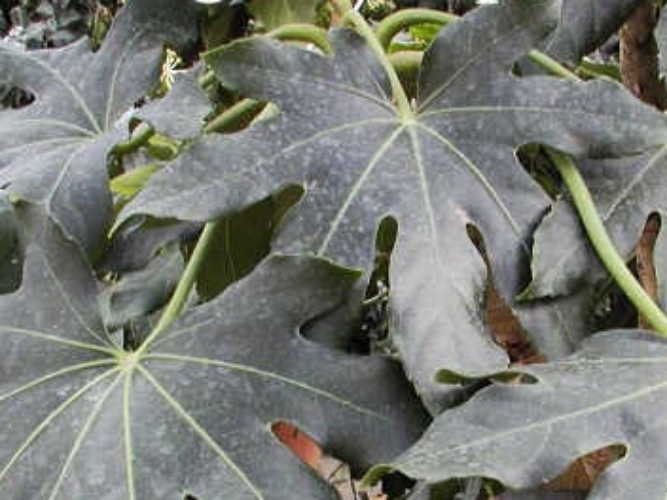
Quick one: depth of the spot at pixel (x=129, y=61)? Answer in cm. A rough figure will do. 131 cm.
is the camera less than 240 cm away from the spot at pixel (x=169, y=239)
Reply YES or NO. YES.
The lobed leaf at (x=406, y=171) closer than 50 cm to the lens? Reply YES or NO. NO.
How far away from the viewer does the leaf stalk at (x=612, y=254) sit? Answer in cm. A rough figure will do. 114 cm.
